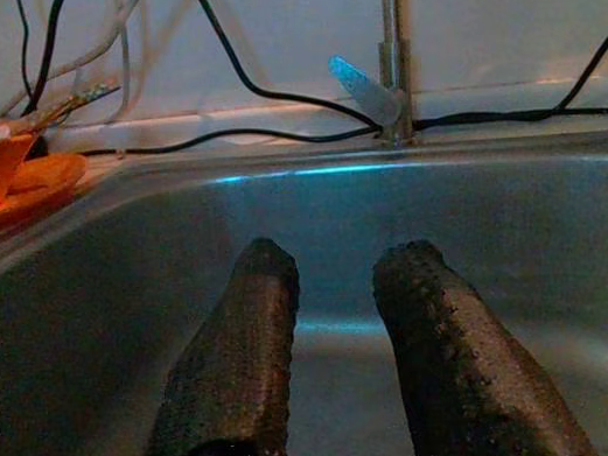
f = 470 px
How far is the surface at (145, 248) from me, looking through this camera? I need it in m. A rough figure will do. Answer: 0.39 metres
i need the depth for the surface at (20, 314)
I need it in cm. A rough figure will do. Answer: 29 centimetres
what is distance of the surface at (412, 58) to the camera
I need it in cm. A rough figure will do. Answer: 43 centimetres
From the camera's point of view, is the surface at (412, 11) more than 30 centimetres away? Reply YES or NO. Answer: YES
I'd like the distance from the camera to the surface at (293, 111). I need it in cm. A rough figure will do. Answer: 46 centimetres
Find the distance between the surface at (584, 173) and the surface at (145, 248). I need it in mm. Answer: 348 millimetres
